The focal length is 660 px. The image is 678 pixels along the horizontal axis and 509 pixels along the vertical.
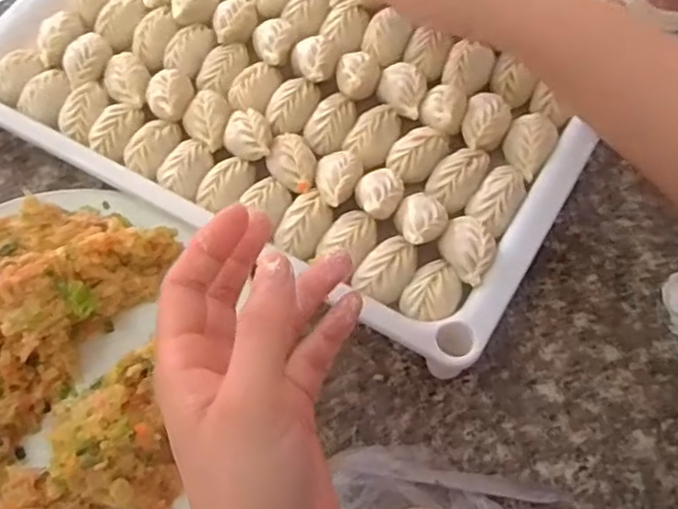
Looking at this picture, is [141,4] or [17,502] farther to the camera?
[141,4]

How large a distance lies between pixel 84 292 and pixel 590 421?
0.952 feet

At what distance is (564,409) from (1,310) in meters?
0.312

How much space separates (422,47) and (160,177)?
0.600ft

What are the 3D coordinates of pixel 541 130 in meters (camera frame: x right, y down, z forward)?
(0.117, -0.071, 0.400)

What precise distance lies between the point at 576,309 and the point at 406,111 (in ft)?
0.516

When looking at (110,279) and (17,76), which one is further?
(17,76)

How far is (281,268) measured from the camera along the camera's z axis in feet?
0.772

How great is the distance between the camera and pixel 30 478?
311 millimetres

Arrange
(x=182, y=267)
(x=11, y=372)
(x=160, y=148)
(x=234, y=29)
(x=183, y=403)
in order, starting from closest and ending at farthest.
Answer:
(x=183, y=403)
(x=182, y=267)
(x=11, y=372)
(x=160, y=148)
(x=234, y=29)

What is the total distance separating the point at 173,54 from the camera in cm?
44.1

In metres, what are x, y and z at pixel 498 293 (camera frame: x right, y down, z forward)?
(0.083, 0.021, 0.350)

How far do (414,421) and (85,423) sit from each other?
175 mm

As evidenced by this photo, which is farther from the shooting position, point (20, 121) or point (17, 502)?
point (20, 121)

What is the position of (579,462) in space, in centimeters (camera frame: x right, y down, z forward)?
(13.0, 11.3, 35.6)

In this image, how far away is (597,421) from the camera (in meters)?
0.365

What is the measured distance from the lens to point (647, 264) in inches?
16.19

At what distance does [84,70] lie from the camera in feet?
1.411

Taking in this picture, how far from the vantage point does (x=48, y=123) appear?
0.428m

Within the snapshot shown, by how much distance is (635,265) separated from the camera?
0.412m

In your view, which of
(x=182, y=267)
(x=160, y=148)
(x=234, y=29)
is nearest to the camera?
(x=182, y=267)

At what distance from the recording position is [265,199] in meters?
0.388
